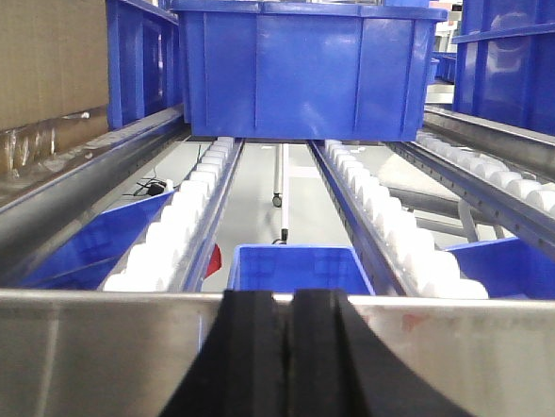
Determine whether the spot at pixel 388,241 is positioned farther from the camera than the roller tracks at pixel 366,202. No
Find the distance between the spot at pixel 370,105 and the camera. 0.639 m
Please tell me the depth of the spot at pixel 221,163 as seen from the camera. 0.530 m
